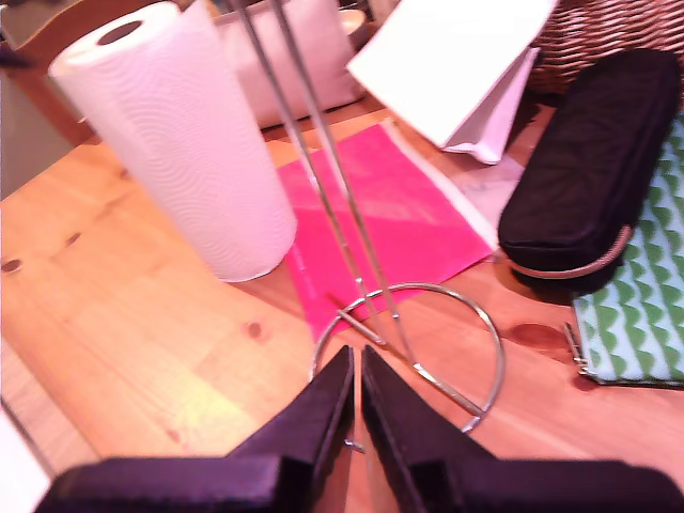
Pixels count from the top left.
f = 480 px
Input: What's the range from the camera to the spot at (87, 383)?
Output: 0.416 metres
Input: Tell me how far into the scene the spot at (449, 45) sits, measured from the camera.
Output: 0.458 metres
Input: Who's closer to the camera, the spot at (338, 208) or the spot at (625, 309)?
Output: the spot at (625, 309)
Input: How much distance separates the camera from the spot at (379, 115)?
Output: 0.577 metres
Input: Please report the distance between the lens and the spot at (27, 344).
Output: 0.479 metres
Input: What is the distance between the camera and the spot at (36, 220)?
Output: 0.657 metres
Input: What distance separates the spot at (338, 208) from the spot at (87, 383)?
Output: 0.270 metres
